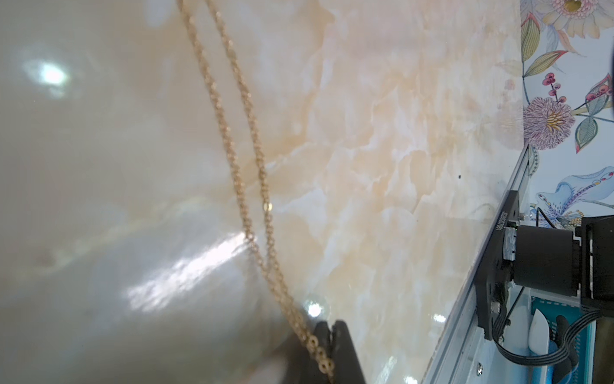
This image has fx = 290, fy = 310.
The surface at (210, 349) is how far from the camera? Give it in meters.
about 0.073 meters
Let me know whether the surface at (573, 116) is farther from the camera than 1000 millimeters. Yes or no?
no
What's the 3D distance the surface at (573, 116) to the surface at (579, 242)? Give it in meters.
about 0.326 meters
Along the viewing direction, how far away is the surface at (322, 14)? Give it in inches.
about 3.7 inches
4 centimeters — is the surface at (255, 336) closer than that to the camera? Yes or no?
no
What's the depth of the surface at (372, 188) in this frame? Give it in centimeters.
about 12.1 centimeters
